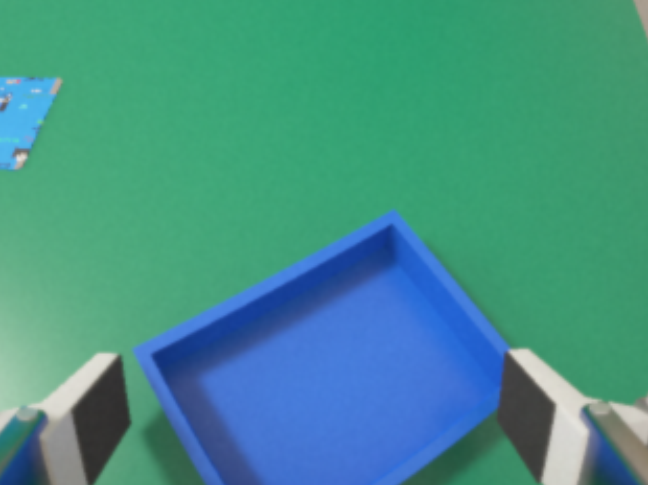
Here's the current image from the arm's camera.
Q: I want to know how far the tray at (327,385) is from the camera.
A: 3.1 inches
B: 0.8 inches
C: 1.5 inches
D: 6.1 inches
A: D
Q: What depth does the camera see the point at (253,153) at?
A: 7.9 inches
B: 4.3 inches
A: A
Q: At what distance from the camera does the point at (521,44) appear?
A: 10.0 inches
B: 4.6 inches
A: A
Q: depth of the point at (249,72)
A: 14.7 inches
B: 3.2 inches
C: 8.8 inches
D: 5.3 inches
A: C
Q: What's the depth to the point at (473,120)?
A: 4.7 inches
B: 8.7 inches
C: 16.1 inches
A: B
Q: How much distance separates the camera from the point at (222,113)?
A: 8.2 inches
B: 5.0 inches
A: A
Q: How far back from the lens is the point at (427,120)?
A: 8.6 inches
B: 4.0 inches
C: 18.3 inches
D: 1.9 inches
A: A
